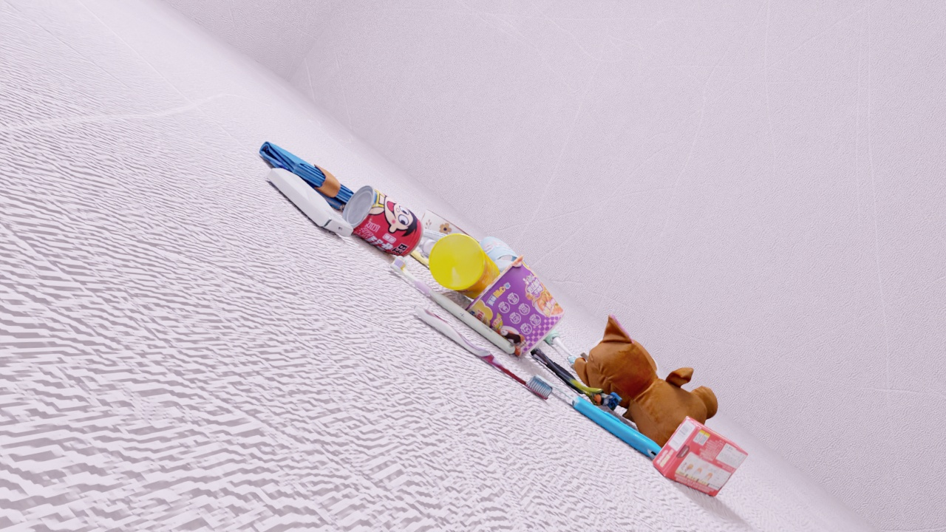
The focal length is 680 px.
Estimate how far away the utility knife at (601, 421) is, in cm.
84.2
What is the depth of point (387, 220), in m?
0.88
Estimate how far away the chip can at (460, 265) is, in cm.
94.4
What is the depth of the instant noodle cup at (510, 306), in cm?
88.9
